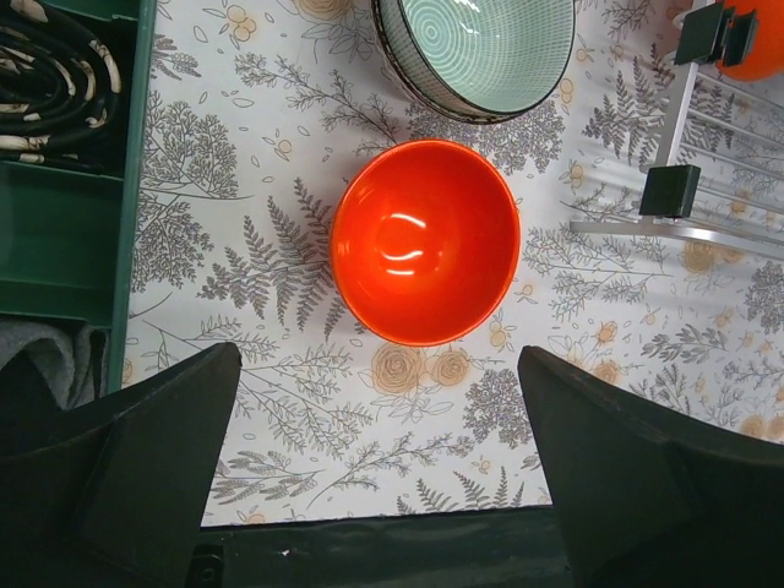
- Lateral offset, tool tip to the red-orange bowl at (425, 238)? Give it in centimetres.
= right: 2.7
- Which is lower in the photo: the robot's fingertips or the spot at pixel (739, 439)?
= the spot at pixel (739, 439)
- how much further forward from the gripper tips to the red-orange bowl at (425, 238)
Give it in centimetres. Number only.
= 13.3
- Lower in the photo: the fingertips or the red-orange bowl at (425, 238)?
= the fingertips
